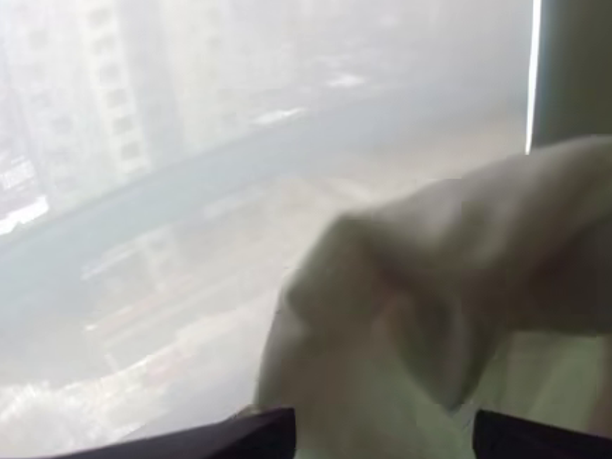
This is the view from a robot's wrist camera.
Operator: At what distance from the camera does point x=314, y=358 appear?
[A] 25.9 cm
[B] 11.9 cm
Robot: B
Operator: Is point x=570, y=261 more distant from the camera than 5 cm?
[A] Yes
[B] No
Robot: A
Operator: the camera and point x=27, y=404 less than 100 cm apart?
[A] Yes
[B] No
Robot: A
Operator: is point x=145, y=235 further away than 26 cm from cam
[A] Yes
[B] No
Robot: A
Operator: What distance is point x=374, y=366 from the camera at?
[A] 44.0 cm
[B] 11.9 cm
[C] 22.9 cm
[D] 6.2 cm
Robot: B
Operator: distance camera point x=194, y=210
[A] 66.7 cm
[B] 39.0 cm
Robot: A
